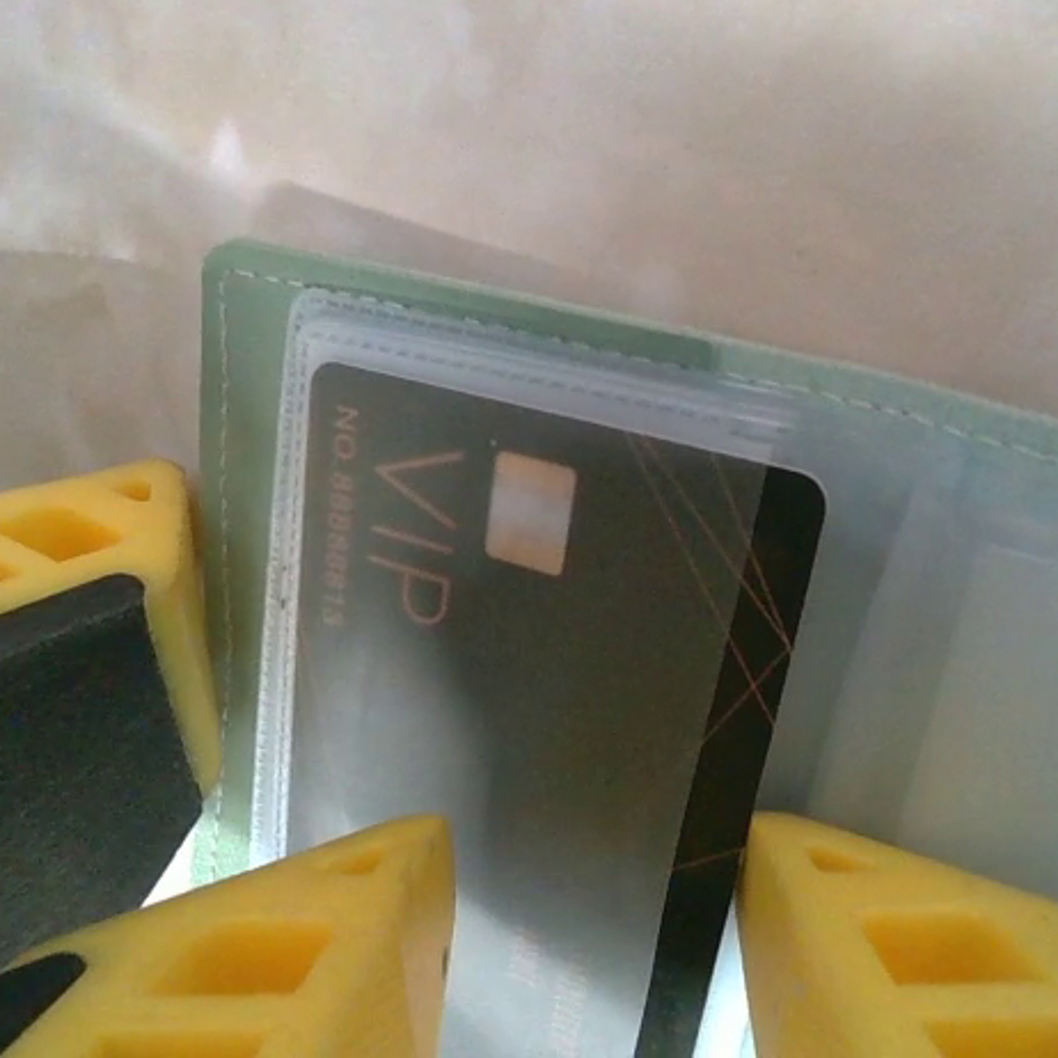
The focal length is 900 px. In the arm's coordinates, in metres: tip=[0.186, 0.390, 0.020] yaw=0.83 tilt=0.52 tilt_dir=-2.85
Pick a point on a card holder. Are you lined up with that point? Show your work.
Card holder: pixel (1054, 690)
Where the gripper would land: (608, 842)
Offset right in the picture ≈ 0.041 m
Offset up in the picture ≈ 0.022 m
Picture right, in the arm's axes = (cos(yaw), sin(yaw)) = (cos(0.83), sin(0.83)) = (0.675, 0.738)
Picture up, in the arm's axes = (-sin(yaw), cos(yaw)) = (-0.738, 0.675)
Move = offset right × picture right + offset up × picture up = 0.041 × (0.675, 0.738) + 0.022 × (-0.738, 0.675) = (0.011, 0.045) m
Goal = tip + move = (0.186, 0.390) + (0.011, 0.045) = (0.197, 0.435) m
Length of the move = √(0.011² + 0.045²) = 0.046 m
Lined up (within 0.02 m)? 0.046 ≥ 0.02, so no
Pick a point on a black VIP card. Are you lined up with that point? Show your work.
Black VIP card: pixel (550, 605)
Where the gripper would land: (608, 842)
Offset right in the picture ≈ -0.006 m
Offset up in the picture ≈ 0.026 m
Picture right, in the arm's axes = (cos(yaw), sin(yaw)) = (cos(0.83), sin(0.83)) = (0.675, 0.738)
Picture up, in the arm's axes = (-sin(yaw), cos(yaw)) = (-0.738, 0.675)
Move = offset right × picture right + offset up × picture up = -0.006 × (0.675, 0.738) + 0.026 × (-0.738, 0.675) = (-0.023, 0.013) m
Goal = tip + move = (0.186, 0.390) + (-0.023, 0.013) = (0.163, 0.403) m
Length of the move = √((-0.023)² + 0.013²) = 0.026 m
Lined up (within 0.02 m)? 0.026 ≥ 0.02, so no
